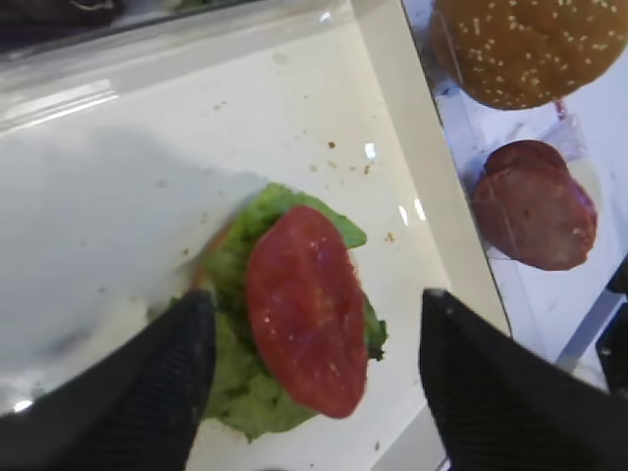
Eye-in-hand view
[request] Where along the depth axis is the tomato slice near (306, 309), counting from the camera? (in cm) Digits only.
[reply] 17.5
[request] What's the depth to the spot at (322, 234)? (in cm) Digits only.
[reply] 19.2
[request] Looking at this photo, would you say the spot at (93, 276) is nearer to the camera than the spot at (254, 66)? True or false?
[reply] true
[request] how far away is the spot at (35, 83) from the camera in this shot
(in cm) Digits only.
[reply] 16.0
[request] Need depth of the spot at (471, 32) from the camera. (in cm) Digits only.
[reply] 23.5
